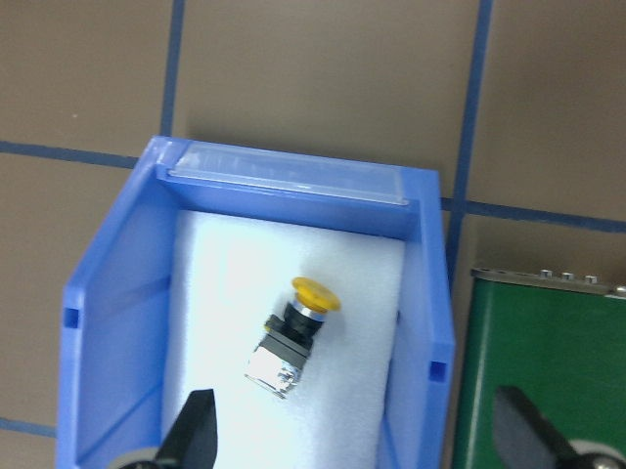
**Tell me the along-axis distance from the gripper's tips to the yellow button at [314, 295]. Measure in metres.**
Approximately 0.142 metres

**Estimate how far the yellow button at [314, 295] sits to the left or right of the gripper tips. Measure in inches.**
Left 0.6 inches

